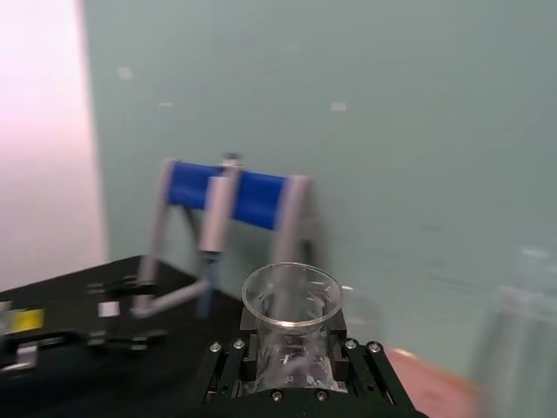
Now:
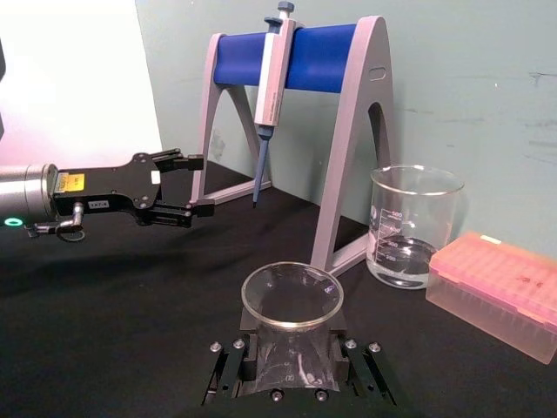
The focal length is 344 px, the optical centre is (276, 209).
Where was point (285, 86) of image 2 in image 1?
[232, 217]
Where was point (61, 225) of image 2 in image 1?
[7, 368]
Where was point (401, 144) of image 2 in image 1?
[331, 264]
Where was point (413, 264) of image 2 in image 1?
hidden
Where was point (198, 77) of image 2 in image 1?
[150, 181]
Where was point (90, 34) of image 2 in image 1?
[42, 134]
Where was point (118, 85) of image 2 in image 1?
[66, 181]
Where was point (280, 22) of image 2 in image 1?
[228, 168]
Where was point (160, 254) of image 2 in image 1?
[104, 375]
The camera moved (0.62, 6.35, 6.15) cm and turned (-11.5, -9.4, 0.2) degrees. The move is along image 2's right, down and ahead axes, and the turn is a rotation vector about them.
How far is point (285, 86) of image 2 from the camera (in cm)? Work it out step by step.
Match in image 1: (232, 217)
Lens distortion: small
With the camera's turn undone = (232, 217) rotated by (11.5, 9.4, -0.2) degrees = (289, 147)
Disparity in y = 147 - 86 = 61 px
Pixels from centre = 147 - 209 = -62 px
Depth = (focal length × move down - pixels from centre × move ahead) / disparity = (344 × 6.35 - (-62) × 6.15) / 61 = (2184.4 - (-381.3)) / 61 = 2565.7 / 61 = 42.1 cm
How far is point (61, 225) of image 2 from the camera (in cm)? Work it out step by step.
Match in image 1: (7, 368)
Lens distortion: small
With the camera's turn undone = (7, 368) rotated by (11.5, 9.4, -0.2) degrees = (102, 280)
Disparity in y = 280 - 225 = 55 px
Pixels from centre = 280 - 209 = 71 px
Depth = (focal length × move down - pixels from centre × move ahead) / disparity = (344 × 6.35 - 71 × 6.15) / 55 = (2184.4 - 436.65) / 55 = 1747.75 / 55 = 31.8 cm
